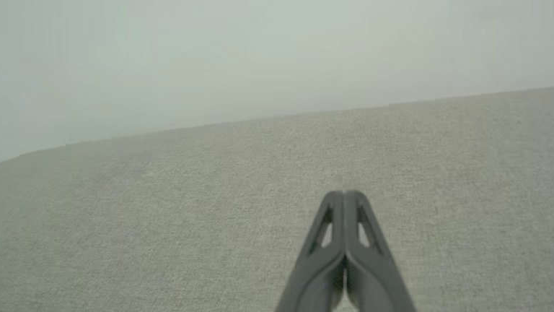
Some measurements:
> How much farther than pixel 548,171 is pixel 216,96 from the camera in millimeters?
468 mm
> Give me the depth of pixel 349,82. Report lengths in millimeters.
640 mm
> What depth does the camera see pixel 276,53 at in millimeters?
654 mm
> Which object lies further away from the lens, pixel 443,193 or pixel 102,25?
pixel 102,25
